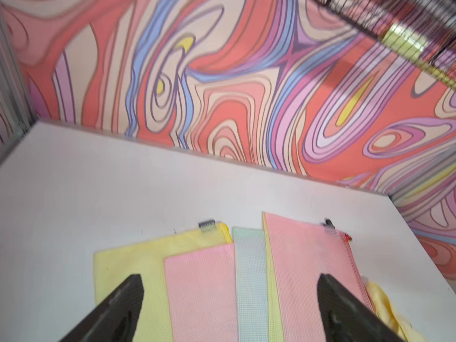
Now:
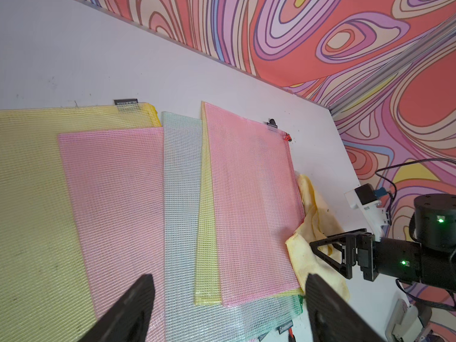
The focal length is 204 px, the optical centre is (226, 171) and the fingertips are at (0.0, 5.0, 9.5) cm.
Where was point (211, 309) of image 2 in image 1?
out of view
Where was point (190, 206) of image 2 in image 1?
[260, 322]
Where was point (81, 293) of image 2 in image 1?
out of view
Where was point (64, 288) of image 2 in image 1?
out of view
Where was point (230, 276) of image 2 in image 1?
out of view
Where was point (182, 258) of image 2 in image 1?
out of view
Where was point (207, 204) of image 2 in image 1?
[274, 320]
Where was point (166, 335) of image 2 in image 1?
out of view
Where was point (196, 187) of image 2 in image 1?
[264, 301]
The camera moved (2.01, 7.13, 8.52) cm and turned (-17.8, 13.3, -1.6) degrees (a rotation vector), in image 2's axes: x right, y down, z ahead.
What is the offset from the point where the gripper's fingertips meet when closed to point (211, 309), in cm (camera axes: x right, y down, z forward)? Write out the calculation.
In image 1: out of view, so can't triangulate
Depth ≈ 27.7 cm
Right of the camera ≈ -2.1 cm
Down from the camera ≈ 17.7 cm
From the fingertips = (right, down, depth) − fingertips = (-2.1, 17.7, 27.7) − (0.0, 5.0, 9.5) = (-2.1, 12.7, 18.2) cm
Between the fingers? no
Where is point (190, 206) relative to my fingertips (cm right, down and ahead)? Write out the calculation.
In image 1: (260, 322)
Lens distortion: small, but non-square pixels can throw off triangulation
Depth ≈ 31.5 cm
Right of the camera ≈ -5.7 cm
Down from the camera ≈ 5.0 cm
From the fingertips = (right, down, depth) − fingertips = (-5.7, 5.0, 31.5) − (0.0, 5.0, 9.5) = (-5.7, 0.0, 22.0) cm
Between the fingers? no
